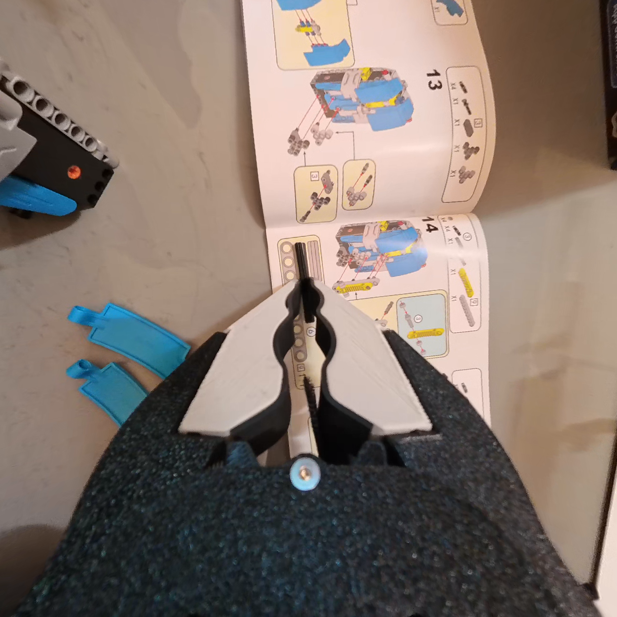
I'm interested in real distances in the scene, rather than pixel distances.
Length of the straight line joining the point at [102, 357] and the point at [175, 399]?
11.7 cm
Determine the distance from the point at [25, 555] to the point at [197, 462].
20.4 cm
Looking at this photo, what's the depth of the point at [158, 206]?
15.0 cm
